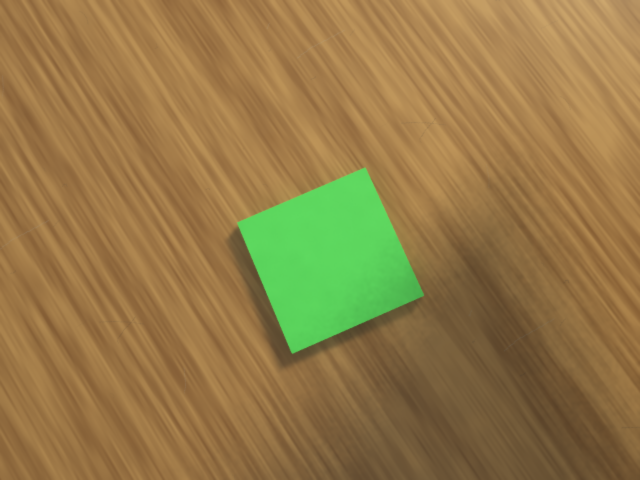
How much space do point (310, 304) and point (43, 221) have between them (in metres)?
0.13

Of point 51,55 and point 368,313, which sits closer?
point 368,313

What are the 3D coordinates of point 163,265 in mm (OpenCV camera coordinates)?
(-69, 11, 258)

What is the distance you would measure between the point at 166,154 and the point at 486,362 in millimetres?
169

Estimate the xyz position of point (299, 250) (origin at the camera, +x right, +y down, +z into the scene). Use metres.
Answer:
(-0.009, 0.005, 0.253)

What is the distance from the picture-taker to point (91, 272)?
25.8 centimetres

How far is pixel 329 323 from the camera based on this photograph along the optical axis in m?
0.25

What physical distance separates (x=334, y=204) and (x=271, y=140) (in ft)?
0.14

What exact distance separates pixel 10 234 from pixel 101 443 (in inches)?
3.99

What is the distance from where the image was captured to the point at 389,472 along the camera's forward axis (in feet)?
0.80

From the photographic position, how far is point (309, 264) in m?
0.25

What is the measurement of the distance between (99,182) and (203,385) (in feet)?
0.34

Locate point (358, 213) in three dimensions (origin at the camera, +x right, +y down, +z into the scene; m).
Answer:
(0.017, -0.012, 0.254)

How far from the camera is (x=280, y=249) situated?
0.25 meters

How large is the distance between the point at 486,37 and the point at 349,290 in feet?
0.44

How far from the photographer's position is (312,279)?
0.25m

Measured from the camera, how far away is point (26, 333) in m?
0.26

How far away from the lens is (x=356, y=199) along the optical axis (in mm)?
255

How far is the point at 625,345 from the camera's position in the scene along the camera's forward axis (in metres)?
0.25

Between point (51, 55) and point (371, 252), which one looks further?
point (51, 55)
